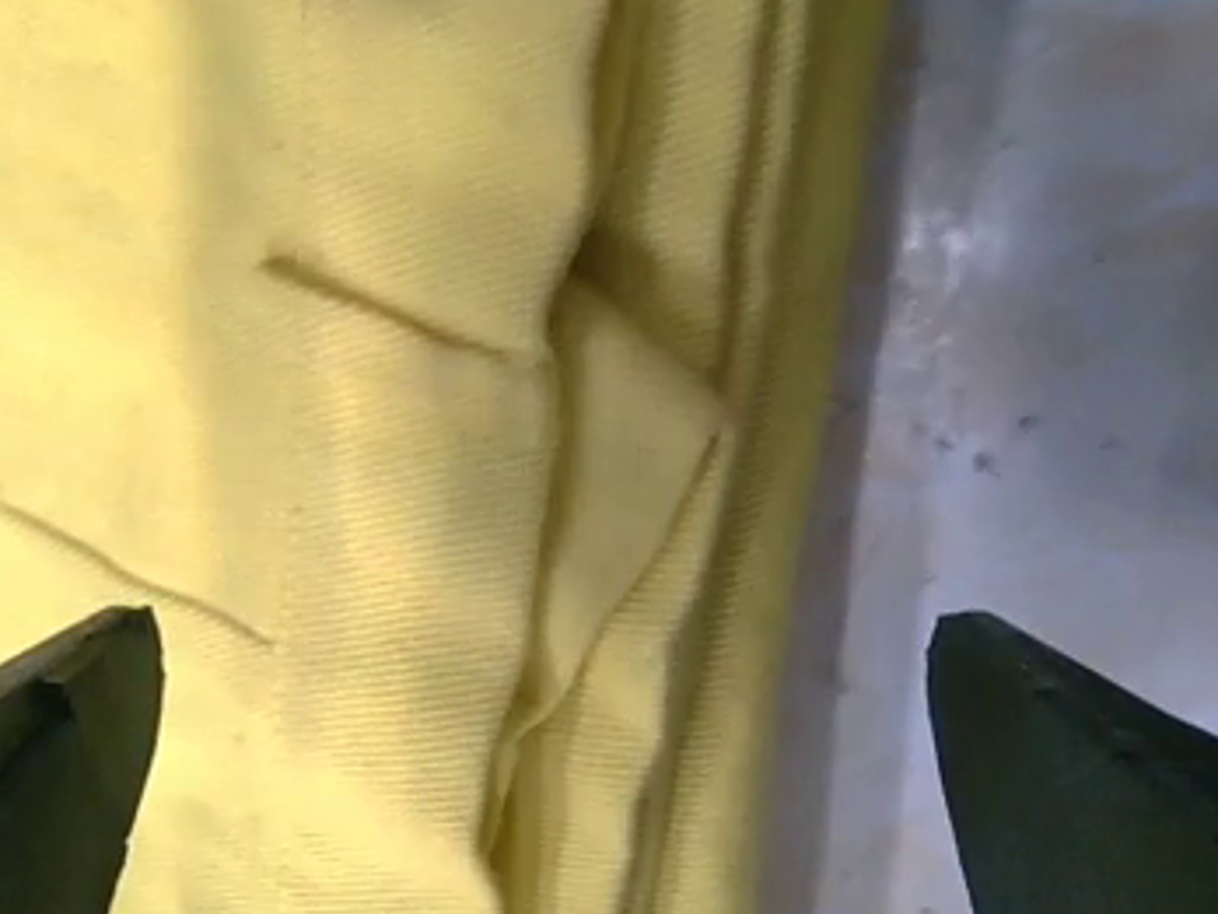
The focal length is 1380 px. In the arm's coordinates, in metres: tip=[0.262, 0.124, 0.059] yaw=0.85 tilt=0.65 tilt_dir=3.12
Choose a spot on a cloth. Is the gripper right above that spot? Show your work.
Cloth: at (197, 113)
Going straight down, the gripper lands at: (606, 569)
Error right in the picture: about -0.059 m
Error up in the picture: about 0.048 m
Picture right, in the arm's axes = (cos(yaw), sin(yaw)) = (cos(0.85), sin(0.85)) = (0.660, 0.751)
Picture up, in the arm's axes = (-sin(yaw), cos(yaw)) = (-0.751, 0.660)
Move = error right * picture right + error up * picture up = -0.059 * (0.660, 0.751) + 0.048 * (-0.751, 0.660) = (-0.075, -0.013) m
Goal = tip + move = (0.262, 0.124) + (-0.075, -0.013) = (0.187, 0.111) m
Length of the move = sqrt((-0.075)^2 + (-0.013)^2) = 0.076 m
Lined up (within 0.02 m)? 0.076 >= 0.02, so no
